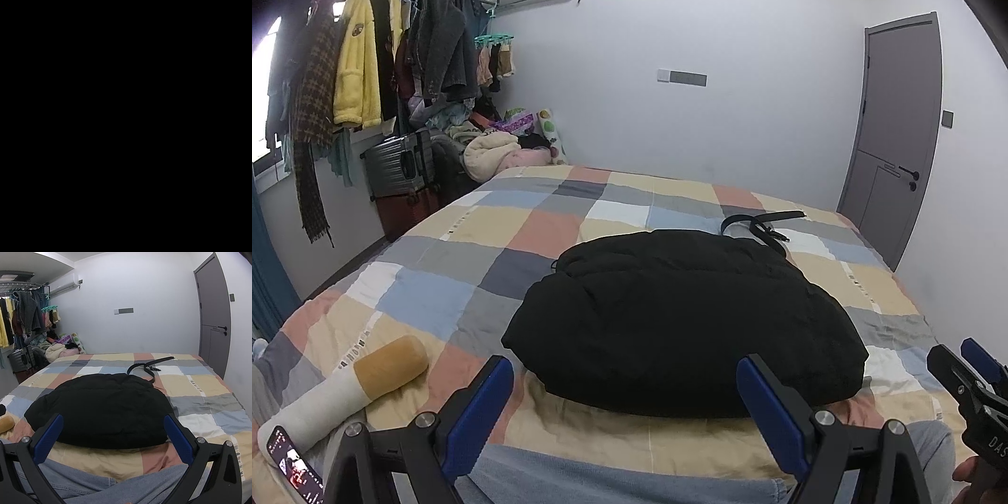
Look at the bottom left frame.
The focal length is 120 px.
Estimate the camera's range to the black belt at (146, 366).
Estimated at 93 cm.
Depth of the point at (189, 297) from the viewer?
Around 154 cm.
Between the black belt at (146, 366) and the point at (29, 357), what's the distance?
Roughly 202 cm in a straight line.
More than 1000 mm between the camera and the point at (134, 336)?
Yep
